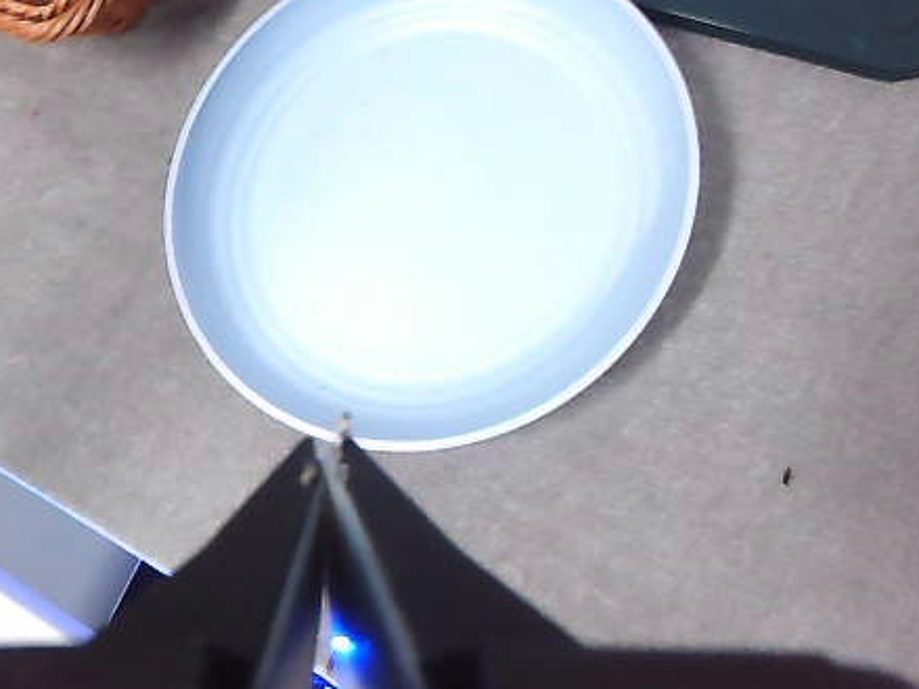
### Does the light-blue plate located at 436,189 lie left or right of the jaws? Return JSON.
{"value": "right"}

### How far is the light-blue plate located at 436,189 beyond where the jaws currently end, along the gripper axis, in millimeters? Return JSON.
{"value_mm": 253}

